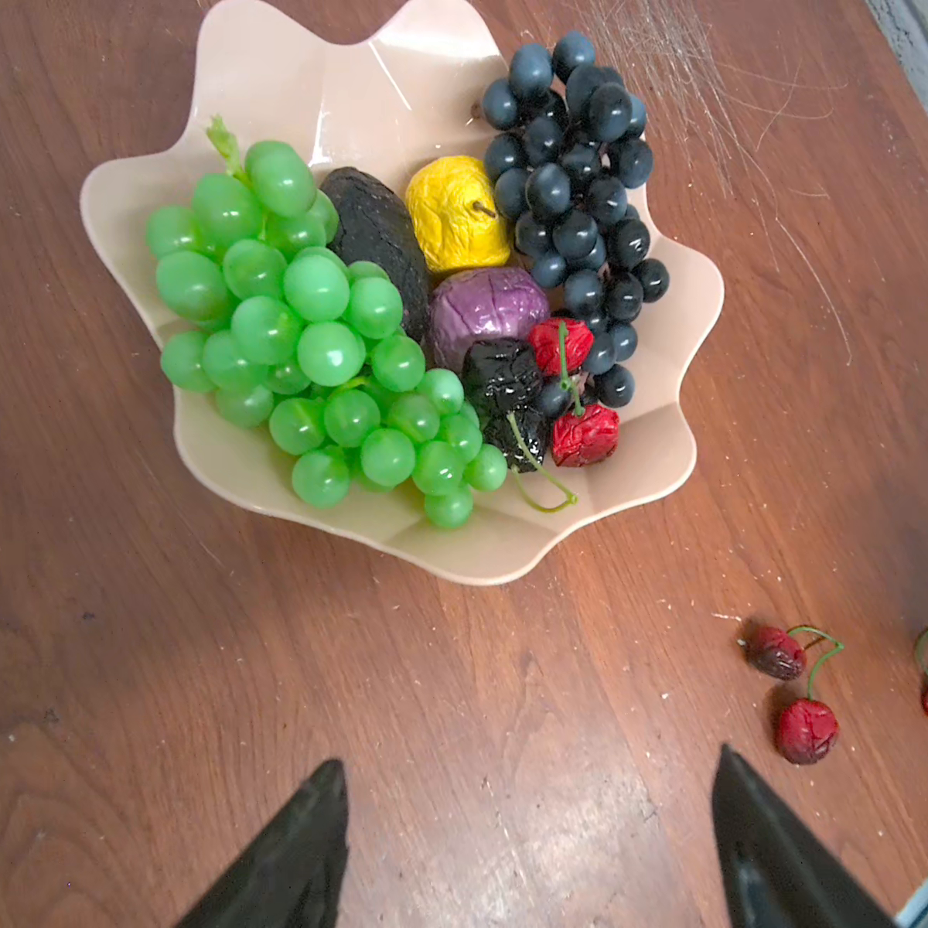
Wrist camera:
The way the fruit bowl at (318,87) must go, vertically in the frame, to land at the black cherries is down.
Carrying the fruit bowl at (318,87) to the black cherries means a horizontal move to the right in the frame.
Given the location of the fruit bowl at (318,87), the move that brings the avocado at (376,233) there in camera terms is 34 mm to the left, 74 mm up and 26 mm forward.
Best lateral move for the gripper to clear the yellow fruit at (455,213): right.
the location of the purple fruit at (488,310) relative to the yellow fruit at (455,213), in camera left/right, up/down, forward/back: 15 mm to the right, 43 mm down and 8 mm back
